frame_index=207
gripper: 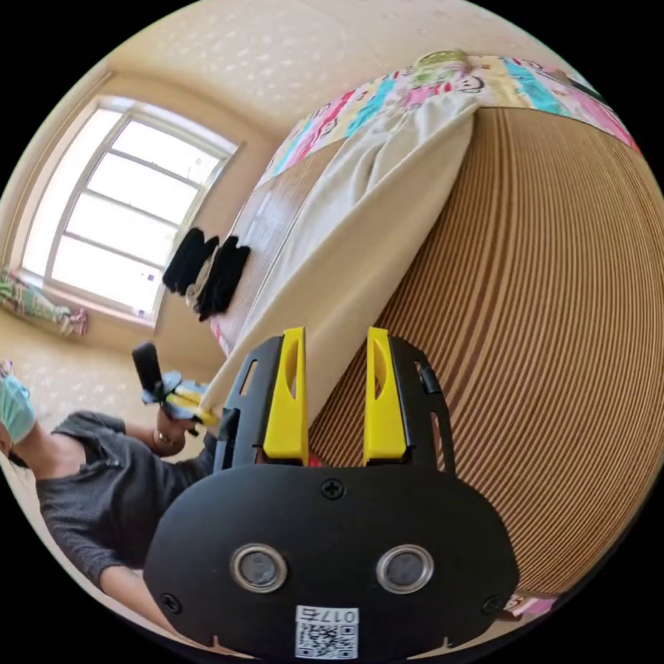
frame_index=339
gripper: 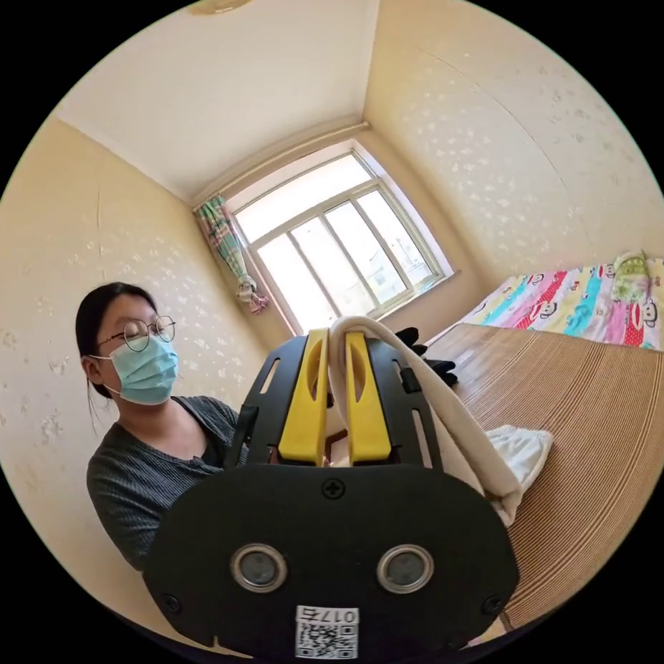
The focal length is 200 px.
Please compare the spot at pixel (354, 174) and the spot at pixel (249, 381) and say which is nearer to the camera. the spot at pixel (249, 381)
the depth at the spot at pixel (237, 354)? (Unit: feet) around 5.0 ft
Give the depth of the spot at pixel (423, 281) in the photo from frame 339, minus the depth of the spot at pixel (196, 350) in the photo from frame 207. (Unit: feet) 1.3 ft
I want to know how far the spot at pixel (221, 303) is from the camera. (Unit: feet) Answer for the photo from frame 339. around 5.5 ft
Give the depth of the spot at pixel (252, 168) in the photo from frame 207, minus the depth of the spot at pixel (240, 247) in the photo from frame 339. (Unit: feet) -1.8 ft
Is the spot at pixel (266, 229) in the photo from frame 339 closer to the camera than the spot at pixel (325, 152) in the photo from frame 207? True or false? false
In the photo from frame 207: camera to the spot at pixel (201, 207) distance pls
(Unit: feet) around 4.5 ft
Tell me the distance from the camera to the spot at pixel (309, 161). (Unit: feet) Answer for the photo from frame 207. around 2.2 ft
